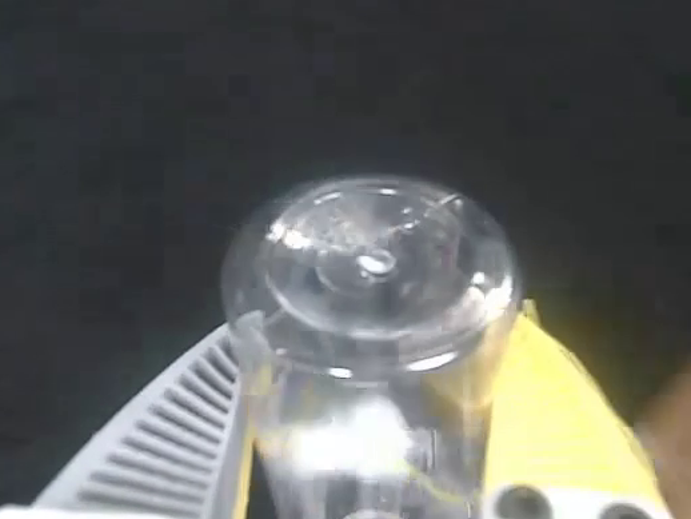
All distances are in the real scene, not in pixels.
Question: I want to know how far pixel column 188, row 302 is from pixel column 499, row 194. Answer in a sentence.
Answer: Measured point to point, pixel column 188, row 302 and pixel column 499, row 194 are 12.2 cm apart.

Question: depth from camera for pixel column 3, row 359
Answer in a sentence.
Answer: In camera coordinates, pixel column 3, row 359 has a depth of 19.5 cm.

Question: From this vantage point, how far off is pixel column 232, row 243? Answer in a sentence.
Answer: Relative to the camera, pixel column 232, row 243 sits at a depth of 21.1 cm.

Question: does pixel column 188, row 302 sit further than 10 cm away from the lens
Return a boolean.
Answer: True

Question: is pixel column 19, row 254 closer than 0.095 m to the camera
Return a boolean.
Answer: False

